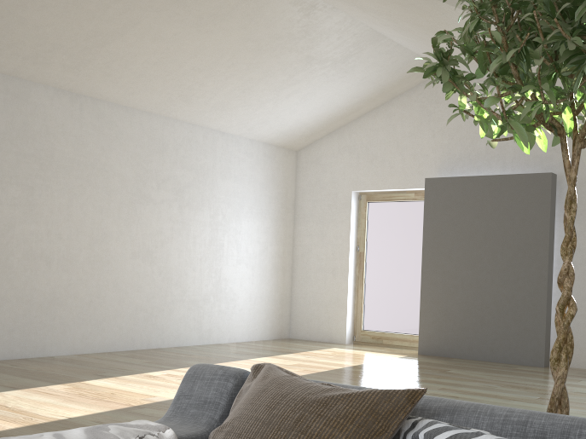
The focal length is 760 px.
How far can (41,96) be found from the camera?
7.78 m

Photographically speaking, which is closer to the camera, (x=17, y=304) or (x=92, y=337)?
(x=17, y=304)

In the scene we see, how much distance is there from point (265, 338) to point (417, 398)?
914 centimetres

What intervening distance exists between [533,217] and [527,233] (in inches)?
7.8

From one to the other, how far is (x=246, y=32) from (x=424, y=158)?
3.28 m

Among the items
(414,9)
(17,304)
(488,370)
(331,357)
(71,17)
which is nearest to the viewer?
(414,9)

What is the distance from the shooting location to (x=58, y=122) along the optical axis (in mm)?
7938

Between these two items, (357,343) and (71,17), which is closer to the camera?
(71,17)

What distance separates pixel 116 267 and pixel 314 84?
10.7ft

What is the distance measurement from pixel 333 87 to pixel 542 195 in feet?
9.42

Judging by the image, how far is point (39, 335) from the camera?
303 inches

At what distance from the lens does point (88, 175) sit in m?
8.22

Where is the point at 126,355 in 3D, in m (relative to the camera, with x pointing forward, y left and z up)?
(8.10, 1.79, -1.47)

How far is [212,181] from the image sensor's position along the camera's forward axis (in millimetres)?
9801

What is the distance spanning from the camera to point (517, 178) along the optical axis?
8.93m

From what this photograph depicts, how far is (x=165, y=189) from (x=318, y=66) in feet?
7.62

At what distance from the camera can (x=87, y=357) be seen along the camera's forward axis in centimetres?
781

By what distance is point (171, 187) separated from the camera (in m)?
9.22

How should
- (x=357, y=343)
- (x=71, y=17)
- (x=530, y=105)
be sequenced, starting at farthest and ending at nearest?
(x=357, y=343)
(x=71, y=17)
(x=530, y=105)

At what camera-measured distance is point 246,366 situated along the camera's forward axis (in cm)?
762

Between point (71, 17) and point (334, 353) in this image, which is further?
point (334, 353)

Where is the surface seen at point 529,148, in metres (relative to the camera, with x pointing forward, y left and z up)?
(1.97, -0.61, 0.18)

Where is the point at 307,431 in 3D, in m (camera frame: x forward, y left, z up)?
(1.61, -0.03, -0.46)
